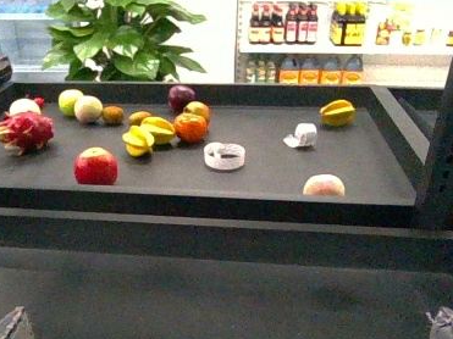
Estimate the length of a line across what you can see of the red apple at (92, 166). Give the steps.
Physical size ≈ 9.4 cm
Endpoints: (75, 166), (116, 166)
Size in the image = 116 − 75 = 41 px
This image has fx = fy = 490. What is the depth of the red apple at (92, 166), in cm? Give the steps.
Distance = focal length × physical size ÷ size in the image = 490 × 9.4 ÷ 41 = 112.3 cm
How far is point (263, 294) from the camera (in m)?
0.760
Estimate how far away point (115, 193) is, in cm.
93.5
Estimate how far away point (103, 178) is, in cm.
110.4
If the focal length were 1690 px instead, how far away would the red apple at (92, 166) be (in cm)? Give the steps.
Distance = focal length × physical size ÷ size in the image = 1690 × 9.4 ÷ 41 = 387.5 cm
